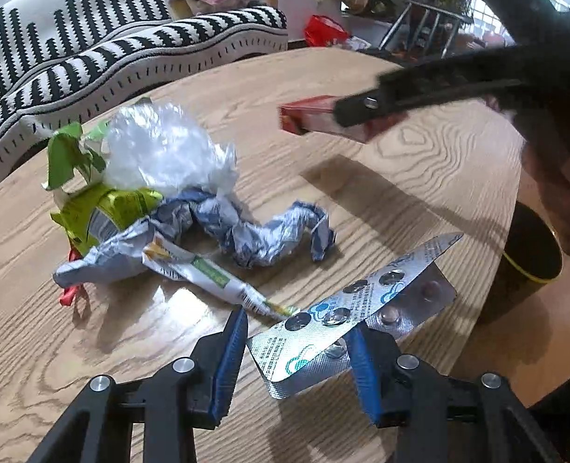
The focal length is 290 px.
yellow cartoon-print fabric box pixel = not in frame
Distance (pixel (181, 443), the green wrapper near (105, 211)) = 17 centimetres
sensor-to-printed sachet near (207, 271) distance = 17 centimetres
